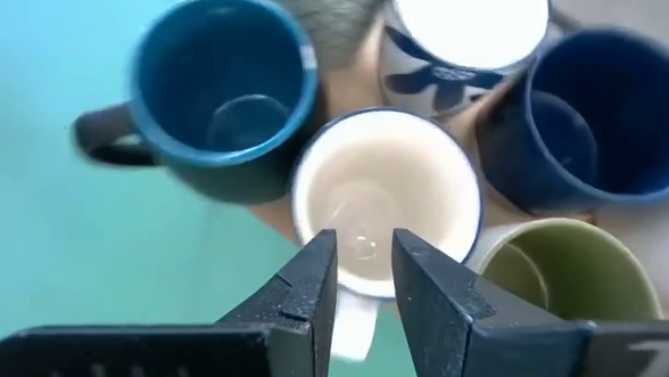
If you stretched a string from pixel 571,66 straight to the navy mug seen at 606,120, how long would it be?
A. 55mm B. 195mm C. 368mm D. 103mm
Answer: A
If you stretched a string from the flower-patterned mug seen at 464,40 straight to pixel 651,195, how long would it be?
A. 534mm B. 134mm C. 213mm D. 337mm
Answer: B
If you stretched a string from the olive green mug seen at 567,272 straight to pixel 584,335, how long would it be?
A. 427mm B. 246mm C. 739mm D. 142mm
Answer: B
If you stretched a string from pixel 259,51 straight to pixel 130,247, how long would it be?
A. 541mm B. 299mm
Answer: B
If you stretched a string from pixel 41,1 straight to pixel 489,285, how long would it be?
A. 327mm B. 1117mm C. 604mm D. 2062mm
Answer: C
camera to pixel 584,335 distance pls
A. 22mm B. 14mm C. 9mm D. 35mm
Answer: D
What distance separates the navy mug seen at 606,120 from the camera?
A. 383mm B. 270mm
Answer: B
